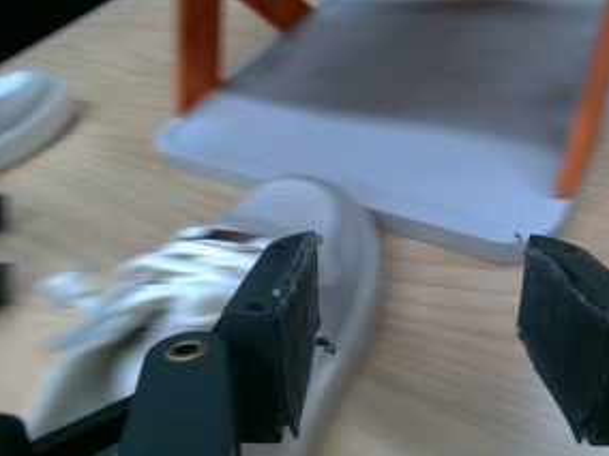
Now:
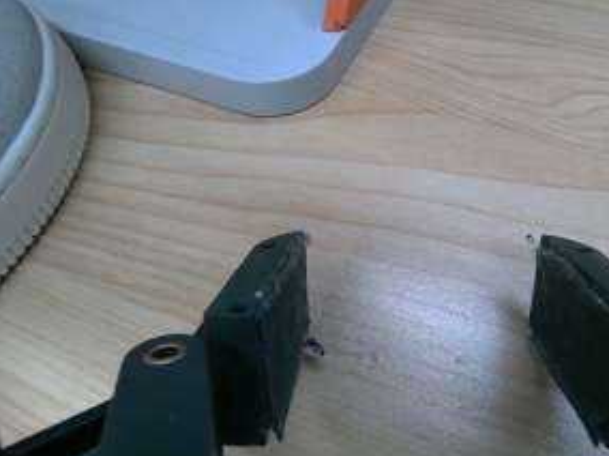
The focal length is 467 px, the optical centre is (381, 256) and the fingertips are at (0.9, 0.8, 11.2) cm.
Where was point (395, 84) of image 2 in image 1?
out of view
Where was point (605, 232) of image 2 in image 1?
out of view
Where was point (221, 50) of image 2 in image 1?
[476, 216]
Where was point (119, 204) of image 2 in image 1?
[413, 333]
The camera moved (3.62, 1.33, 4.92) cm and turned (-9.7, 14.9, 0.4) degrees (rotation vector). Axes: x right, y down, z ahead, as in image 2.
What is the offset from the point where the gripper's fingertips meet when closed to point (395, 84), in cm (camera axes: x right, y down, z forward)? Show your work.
In image 1: out of view, so can't triangulate
Estimated depth ~ 14.7 cm
Right of the camera = (x - centre x) * depth / focal length = (395 - 381) * 14.7 / 467 = 0.4 cm
Down from the camera = (y - centre y) * depth / focal length = (84 - 256) * 14.7 / 467 = -5.4 cm
Offset = (right, down, depth) - fingertips = (0.4, -5.4, 14.7) - (0.9, 0.8, 11.2) = (-0.5, -6.2, 3.5) cm
Between the fingers? no
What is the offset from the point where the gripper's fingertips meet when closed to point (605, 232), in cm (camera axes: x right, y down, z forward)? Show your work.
In image 1: out of view, so can't triangulate
Estimated depth ~ 12.0 cm
Right of the camera = (x - centre x) * depth / focal length = (605 - 381) * 12.0 / 467 = 5.8 cm
Down from the camera = (y - centre y) * depth / focal length = (232 - 256) * 12.0 / 467 = -0.6 cm
Offset = (right, down, depth) - fingertips = (5.8, -0.6, 12.0) - (0.9, 0.8, 11.2) = (4.9, -1.4, 0.8) cm
Between the fingers? maybe
